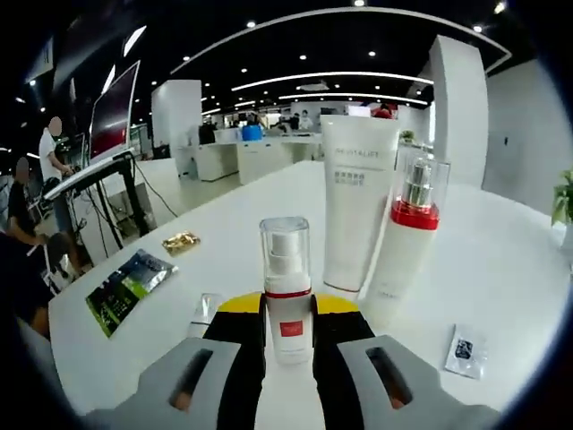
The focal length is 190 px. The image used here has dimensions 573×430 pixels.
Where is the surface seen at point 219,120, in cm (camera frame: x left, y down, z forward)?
(197.7, -263.9, 478.9)

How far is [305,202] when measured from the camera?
1.479ft

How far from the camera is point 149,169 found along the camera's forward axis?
139.3 centimetres

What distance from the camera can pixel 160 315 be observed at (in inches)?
6.26

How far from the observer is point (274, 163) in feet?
8.702

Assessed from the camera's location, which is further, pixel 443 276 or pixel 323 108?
pixel 323 108

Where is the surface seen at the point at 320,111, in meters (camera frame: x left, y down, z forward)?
(-0.969, -3.033, 5.127)

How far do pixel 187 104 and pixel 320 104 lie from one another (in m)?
3.787

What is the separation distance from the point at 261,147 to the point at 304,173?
6.787 ft

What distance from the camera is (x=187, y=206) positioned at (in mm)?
2357

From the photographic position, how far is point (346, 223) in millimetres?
143

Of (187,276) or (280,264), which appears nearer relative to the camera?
(280,264)

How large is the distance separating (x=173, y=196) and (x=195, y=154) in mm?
2059

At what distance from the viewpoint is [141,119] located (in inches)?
143.34

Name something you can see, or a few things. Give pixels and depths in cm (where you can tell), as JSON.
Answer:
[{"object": "red collar", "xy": [414, 216], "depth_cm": 10.3}, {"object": "small white spray bottle", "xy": [286, 287], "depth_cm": 10.0}, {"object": "small white sachet", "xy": [466, 348]}, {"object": "tall white tube", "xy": [356, 210], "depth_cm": 13.5}]

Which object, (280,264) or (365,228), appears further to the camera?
(365,228)

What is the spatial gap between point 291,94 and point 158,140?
4.030 m

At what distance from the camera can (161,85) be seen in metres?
2.975
